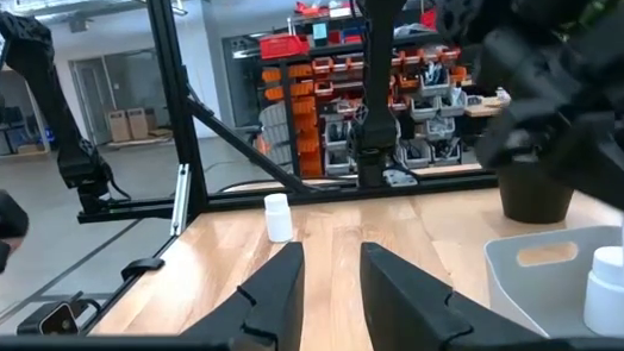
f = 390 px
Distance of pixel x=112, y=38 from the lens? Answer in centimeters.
About 479.7 cm from the camera.
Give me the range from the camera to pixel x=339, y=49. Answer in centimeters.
Somewhere near 266.1 cm.
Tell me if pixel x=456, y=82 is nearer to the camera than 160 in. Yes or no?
yes
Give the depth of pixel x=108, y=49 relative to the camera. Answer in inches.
It's about 189.6 in away.
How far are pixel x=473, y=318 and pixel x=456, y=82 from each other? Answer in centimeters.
234.5 cm
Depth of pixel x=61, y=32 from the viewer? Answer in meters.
Around 4.759 m.
